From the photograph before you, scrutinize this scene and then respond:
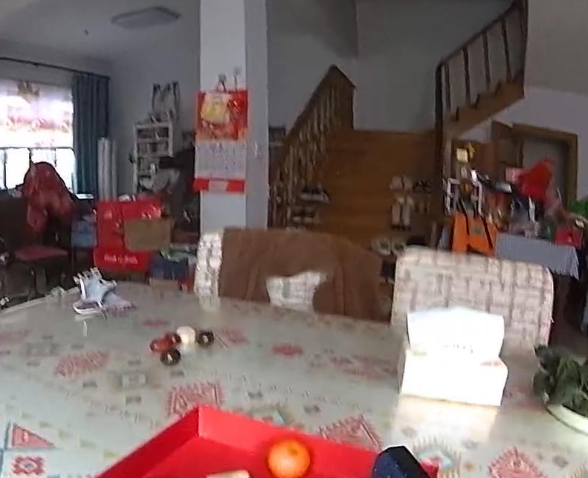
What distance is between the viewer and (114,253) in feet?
9.411

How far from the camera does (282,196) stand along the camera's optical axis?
3.815 m

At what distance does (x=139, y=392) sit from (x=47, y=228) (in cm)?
350.7

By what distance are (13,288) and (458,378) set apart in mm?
3478

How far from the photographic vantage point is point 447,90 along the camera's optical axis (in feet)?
15.801

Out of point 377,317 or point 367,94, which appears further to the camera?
point 367,94

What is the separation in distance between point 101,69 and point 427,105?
5.233 m

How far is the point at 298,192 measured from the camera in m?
4.164

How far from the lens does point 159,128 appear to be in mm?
6892

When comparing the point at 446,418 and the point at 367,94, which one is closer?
the point at 446,418

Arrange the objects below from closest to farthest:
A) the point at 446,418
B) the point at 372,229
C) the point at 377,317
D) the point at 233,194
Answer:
the point at 446,418 → the point at 377,317 → the point at 233,194 → the point at 372,229

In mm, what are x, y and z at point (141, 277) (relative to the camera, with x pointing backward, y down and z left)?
(-2831, 242, 980)

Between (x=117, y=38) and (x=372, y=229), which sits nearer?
(x=372, y=229)

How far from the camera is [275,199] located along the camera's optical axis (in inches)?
143.39

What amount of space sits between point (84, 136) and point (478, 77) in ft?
18.995

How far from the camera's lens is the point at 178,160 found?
10.248ft

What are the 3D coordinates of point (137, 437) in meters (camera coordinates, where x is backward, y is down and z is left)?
(-0.396, 0.193, 0.149)

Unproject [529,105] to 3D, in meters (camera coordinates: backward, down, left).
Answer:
(-4.484, -1.547, -2.686)

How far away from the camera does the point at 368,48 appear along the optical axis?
5530 millimetres

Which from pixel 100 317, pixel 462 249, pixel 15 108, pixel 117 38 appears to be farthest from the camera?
pixel 117 38

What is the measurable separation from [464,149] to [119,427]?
3.109m

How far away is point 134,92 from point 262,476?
298.40 inches

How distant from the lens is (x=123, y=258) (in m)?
2.852
